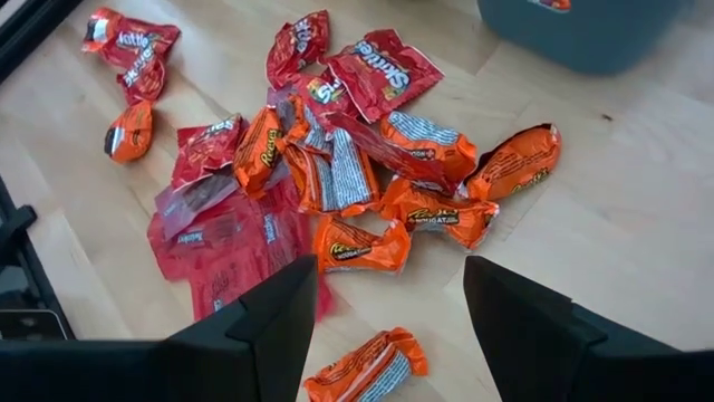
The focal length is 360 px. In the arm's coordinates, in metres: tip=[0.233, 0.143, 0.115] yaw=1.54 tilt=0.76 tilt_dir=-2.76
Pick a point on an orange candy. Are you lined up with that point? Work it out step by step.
Orange candy: pixel (348, 249)
Spot straight below the gripper: (447, 294)
Gap right in the picture ≈ -0.057 m
Gap up in the picture ≈ 0.027 m
Picture right, in the arm's axes = (cos(yaw), sin(yaw)) = (cos(1.54), sin(1.54)) = (0.031, 1.000)
Picture up, in the arm's axes = (-sin(yaw), cos(yaw)) = (-1.000, 0.031)
Move = gap right × picture right + gap up × picture up = -0.057 × (0.031, 1.000) + 0.027 × (-1.000, 0.031) = (-0.029, -0.056) m
Goal = tip + move = (0.233, 0.143) + (-0.029, -0.056) = (0.204, 0.087) m
Length of the move = √((-0.029)² + (-0.056)²) = 0.063 m
Lined up (within 0.02 m)? 0.063 ≥ 0.02, so no
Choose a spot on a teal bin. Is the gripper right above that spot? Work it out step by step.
Teal bin: pixel (596, 37)
Spot straight below the gripper: (447, 294)
Gap right in the picture ≈ 0.099 m
Gap up in the picture ≈ 0.138 m
Picture right, in the arm's axes = (cos(yaw), sin(yaw)) = (cos(1.54), sin(1.54)) = (0.031, 1.000)
Picture up, in the arm's axes = (-sin(yaw), cos(yaw)) = (-1.000, 0.031)
Move = gap right × picture right + gap up × picture up = 0.099 × (0.031, 1.000) + 0.138 × (-1.000, 0.031) = (-0.135, 0.103) m
Goal = tip + move = (0.233, 0.143) + (-0.135, 0.103) = (0.098, 0.246) m
Length of the move = √((-0.135)² + 0.103²) = 0.170 m
Lined up (within 0.02 m)? 0.170 ≥ 0.02, so no
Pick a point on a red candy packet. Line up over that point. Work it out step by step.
Red candy packet: pixel (387, 73)
Spot straight below the gripper: (447, 294)
Gap right in the picture ≈ -0.032 m
Gap up in the picture ≈ 0.166 m
Picture right, in the arm's axes = (cos(yaw), sin(yaw)) = (cos(1.54), sin(1.54)) = (0.031, 1.000)
Picture up, in the arm's axes = (-sin(yaw), cos(yaw)) = (-1.000, 0.031)
Move = gap right × picture right + gap up × picture up = -0.032 × (0.031, 1.000) + 0.166 × (-1.000, 0.031) = (-0.167, -0.027) m
Goal = tip + move = (0.233, 0.143) + (-0.167, -0.027) = (0.066, 0.116) m
Length of the move = √((-0.167)² + (-0.027)²) = 0.169 m
Already lined up (within 0.02 m)? 0.169 ≥ 0.02, so no
